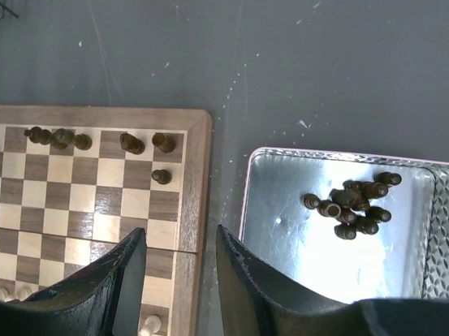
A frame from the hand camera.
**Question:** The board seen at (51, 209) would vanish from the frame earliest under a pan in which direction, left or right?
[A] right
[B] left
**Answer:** [A]

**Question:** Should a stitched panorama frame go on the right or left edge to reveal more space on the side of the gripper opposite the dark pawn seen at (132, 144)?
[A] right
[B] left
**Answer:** [A]

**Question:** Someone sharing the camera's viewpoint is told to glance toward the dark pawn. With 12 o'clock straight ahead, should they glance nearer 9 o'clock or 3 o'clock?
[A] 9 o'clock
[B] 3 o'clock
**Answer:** [A]

